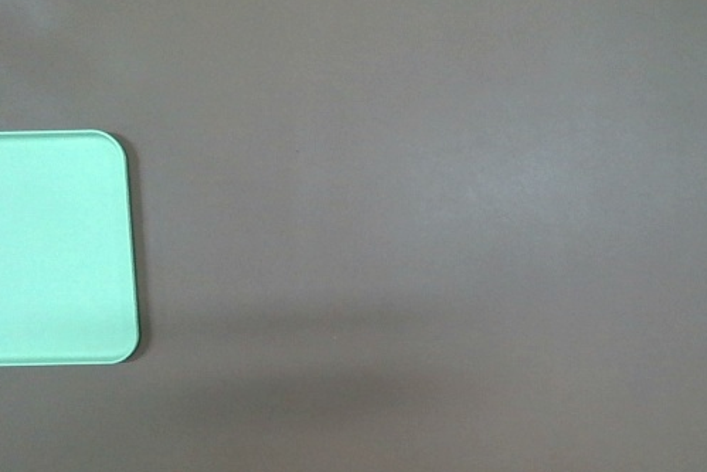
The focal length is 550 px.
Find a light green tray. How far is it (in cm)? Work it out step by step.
Position in the image: (50, 251)
Opposite edges: (53, 132), (53, 363)
Apparent size = 363 - 132 = 231 px
Actual size ≈ 26.6 cm
Distance from the camera = focal length · actual size / apparent size = 550 · 26.6 / 231 = 63.3 cm
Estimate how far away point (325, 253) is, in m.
0.628
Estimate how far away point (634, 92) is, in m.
0.606
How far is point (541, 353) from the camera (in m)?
0.638
